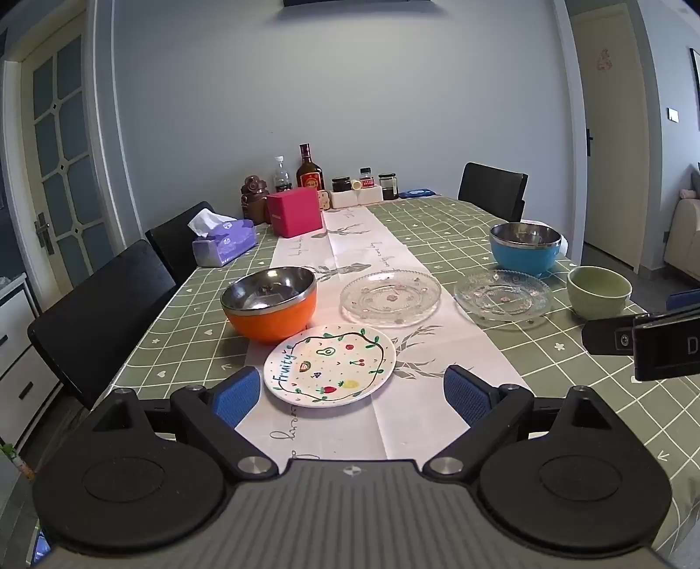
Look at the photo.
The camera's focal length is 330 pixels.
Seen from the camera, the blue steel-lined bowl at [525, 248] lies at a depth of 44.8 cm.
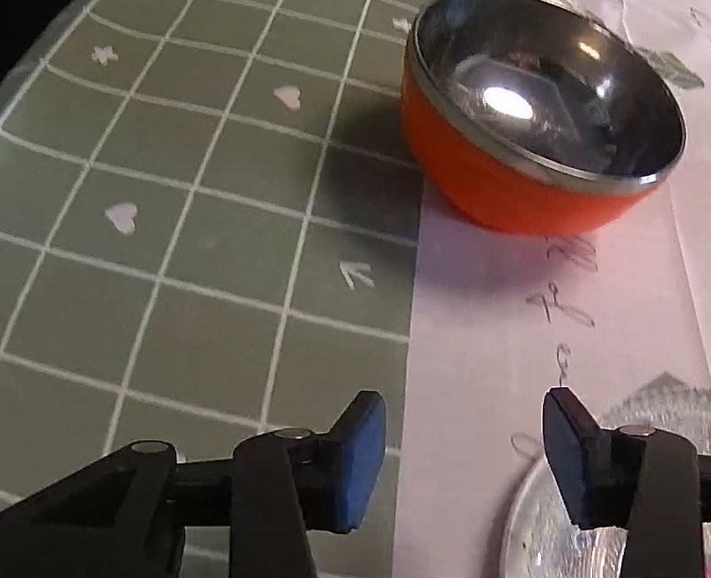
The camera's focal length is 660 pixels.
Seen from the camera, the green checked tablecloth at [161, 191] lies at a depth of 27.1 cm.
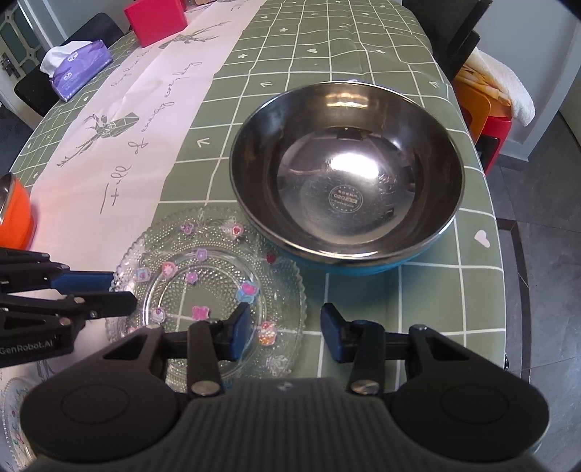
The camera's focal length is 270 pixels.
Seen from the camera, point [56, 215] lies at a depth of 24.8 cm.
